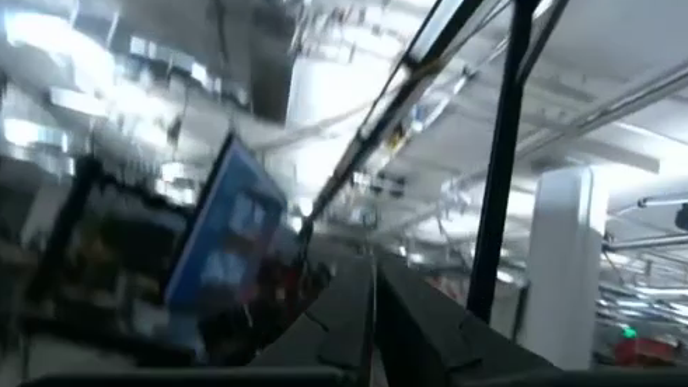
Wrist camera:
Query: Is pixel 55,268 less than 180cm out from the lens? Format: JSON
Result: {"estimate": true}
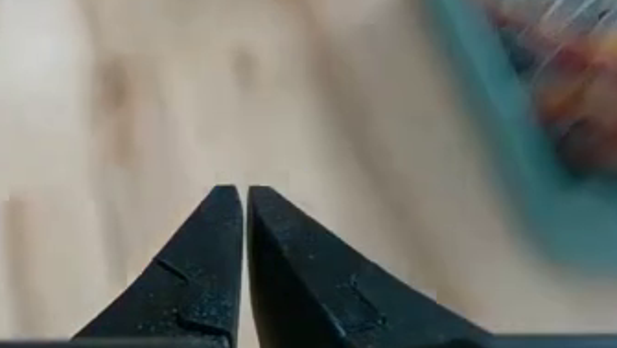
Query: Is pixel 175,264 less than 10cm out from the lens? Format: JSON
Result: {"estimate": true}
